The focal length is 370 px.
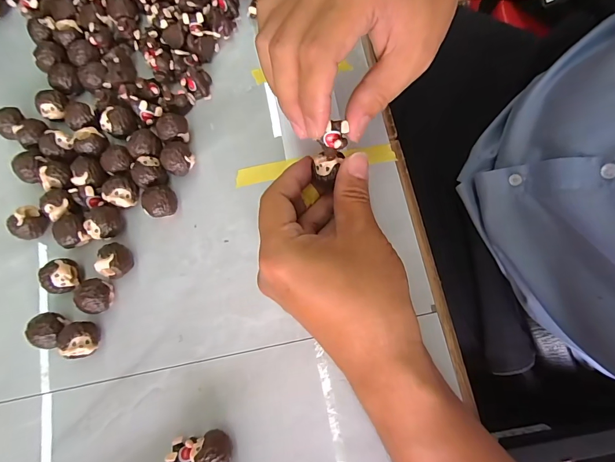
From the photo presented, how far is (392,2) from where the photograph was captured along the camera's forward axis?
0.195 metres

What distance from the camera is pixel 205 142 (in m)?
0.312

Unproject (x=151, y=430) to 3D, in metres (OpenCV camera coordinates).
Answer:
(-0.108, 0.139, 0.257)

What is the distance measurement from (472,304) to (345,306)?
283mm

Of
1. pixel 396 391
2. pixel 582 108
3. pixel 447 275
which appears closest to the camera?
pixel 396 391

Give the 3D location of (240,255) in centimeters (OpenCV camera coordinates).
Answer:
(-5.2, 1.9, 28.6)

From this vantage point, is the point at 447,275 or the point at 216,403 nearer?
the point at 216,403

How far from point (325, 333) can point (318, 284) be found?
0.105ft

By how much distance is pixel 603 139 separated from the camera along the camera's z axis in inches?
10.95

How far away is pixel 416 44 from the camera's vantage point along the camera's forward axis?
0.214 metres

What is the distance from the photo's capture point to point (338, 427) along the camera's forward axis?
249 millimetres

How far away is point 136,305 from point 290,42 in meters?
0.215

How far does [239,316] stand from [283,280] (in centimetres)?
8.8

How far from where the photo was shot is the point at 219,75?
1.065ft

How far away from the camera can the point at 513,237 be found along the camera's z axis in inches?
13.36

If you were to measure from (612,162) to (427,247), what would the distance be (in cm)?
14.6

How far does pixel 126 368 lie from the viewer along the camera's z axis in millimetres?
271

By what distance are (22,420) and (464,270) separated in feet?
1.422

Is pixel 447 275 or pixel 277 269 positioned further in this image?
pixel 447 275

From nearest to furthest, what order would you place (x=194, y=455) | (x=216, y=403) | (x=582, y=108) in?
1. (x=194, y=455)
2. (x=216, y=403)
3. (x=582, y=108)

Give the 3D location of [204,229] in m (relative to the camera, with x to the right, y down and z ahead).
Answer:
(-0.081, -0.001, 0.293)

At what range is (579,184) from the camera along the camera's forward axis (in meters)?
0.281

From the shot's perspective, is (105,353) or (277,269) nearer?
(277,269)
